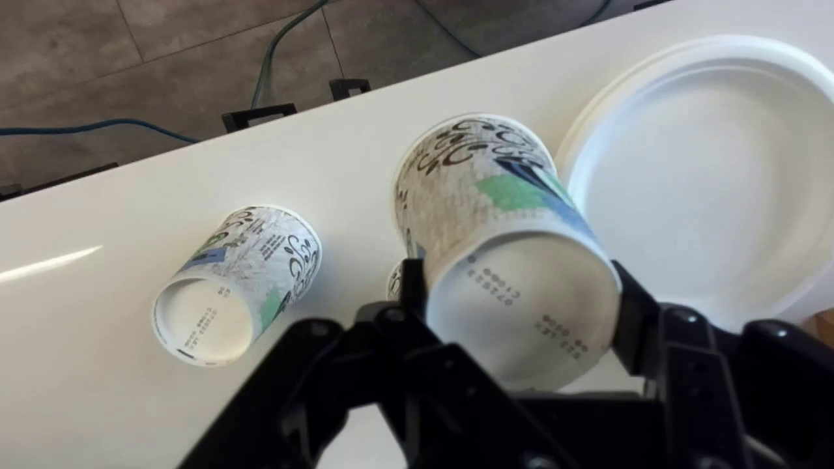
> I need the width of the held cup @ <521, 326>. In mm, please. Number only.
56
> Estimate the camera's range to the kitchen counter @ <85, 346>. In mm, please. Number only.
418
